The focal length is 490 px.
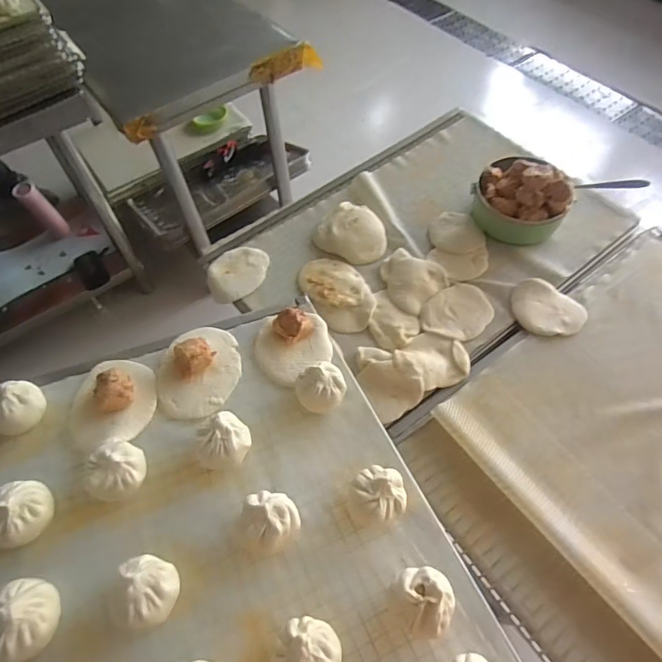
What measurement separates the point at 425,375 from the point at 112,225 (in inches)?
46.69

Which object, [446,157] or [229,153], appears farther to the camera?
[229,153]

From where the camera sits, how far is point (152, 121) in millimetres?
1084

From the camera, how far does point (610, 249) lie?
0.766 m

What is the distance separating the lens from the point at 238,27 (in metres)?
1.225

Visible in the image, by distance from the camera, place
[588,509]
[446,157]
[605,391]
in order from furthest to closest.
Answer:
[446,157], [605,391], [588,509]

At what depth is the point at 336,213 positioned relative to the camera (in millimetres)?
794

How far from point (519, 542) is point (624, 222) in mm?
547

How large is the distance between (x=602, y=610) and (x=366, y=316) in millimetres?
429

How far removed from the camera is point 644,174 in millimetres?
2140

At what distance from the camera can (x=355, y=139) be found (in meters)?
2.253

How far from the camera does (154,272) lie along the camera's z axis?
5.468 ft

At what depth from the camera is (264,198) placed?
1798mm

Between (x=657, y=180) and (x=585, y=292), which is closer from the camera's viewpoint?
(x=585, y=292)

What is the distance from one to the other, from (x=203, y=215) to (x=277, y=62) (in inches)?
28.26

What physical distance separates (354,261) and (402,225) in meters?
0.107

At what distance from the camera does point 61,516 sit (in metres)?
0.458

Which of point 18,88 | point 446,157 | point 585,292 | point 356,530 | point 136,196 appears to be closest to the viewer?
point 356,530

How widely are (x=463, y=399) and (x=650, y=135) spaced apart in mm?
2146

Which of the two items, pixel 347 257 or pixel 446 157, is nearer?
pixel 347 257

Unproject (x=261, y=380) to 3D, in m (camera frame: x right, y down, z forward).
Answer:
(-0.078, 0.056, 0.550)

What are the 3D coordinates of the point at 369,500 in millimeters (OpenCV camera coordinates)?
(35, 152, 436)

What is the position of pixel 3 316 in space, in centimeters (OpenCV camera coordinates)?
(-100.3, -4.5, 149.6)
